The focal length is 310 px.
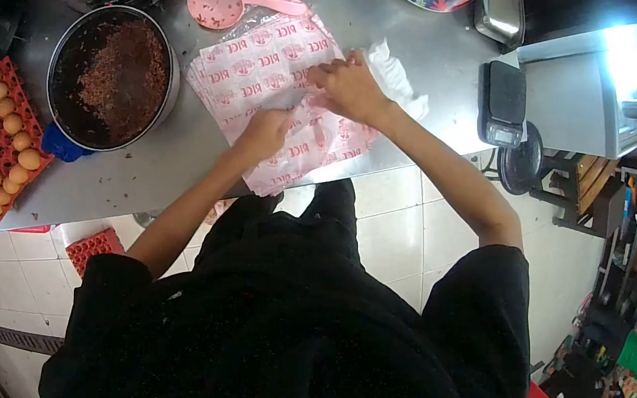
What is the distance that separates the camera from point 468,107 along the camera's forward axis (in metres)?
0.589

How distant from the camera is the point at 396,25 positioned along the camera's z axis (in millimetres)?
528

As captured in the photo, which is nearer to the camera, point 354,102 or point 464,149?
point 354,102

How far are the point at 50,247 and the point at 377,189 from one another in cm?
178.9

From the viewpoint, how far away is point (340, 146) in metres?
0.546

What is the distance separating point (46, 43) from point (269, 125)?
0.528 m

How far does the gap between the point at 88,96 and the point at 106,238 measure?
965mm

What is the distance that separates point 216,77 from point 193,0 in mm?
150

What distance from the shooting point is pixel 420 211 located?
4.970 ft

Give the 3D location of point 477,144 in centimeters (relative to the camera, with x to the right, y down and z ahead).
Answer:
(35.6, -10.9, 61.2)

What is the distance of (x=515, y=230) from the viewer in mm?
320

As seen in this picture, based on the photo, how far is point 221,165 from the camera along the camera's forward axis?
407 mm

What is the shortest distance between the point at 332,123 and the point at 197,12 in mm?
311

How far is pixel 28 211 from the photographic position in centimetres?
47.1

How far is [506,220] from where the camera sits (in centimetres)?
32.4

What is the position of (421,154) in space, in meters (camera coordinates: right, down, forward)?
(0.133, -0.054, 0.379)

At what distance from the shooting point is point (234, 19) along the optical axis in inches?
18.23

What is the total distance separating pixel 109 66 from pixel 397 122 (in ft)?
1.668

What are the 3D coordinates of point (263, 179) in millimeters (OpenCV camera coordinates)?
(-97, -34, 537)
